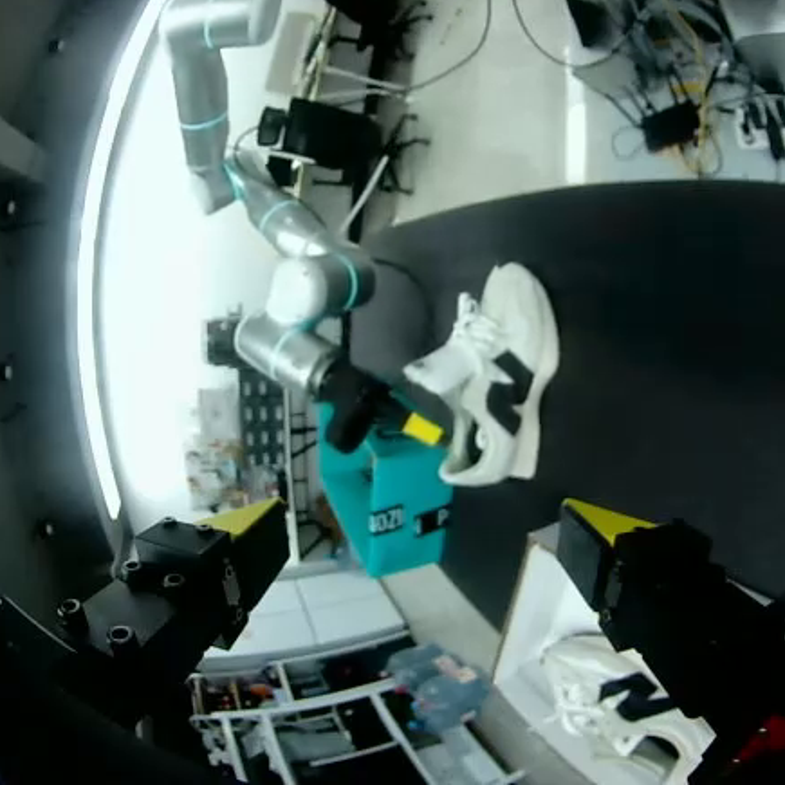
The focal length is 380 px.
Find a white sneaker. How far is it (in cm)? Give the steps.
Location: (493, 369)
Opposite edges: (472, 297), (502, 479)
Span in the image = √((502 - 472)² + (479 - 297)²) = 184 px
True span ≈ 23.0 cm
Depth = focal length × true span / span in the image = 380 × 23.0 / 184 = 47.5 cm
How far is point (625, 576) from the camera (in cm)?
6.8
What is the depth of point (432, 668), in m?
1.95
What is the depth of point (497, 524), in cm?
56.0
